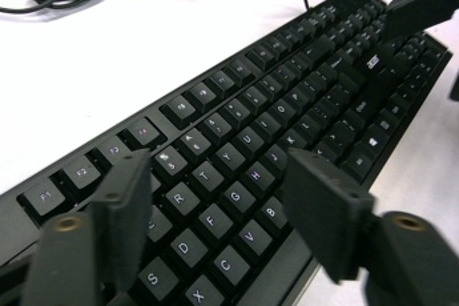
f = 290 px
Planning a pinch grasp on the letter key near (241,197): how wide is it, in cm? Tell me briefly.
Roughly 1.5 centimeters.
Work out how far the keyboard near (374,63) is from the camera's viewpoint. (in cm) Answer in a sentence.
I'd say 25.1 centimeters.
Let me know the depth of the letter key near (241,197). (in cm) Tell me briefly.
Roughly 15.1 centimeters from the viewpoint.
